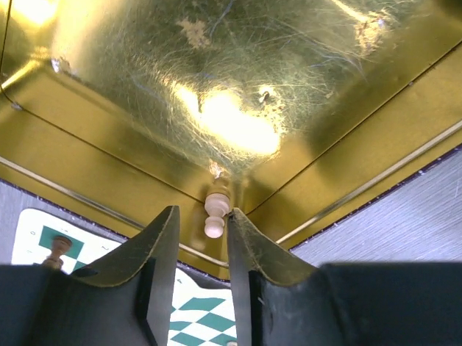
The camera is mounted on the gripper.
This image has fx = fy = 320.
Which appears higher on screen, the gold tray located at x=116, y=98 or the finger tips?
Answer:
The gold tray located at x=116, y=98.
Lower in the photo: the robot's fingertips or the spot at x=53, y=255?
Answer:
The spot at x=53, y=255.
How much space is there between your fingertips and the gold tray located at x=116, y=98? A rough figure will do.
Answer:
75 mm.
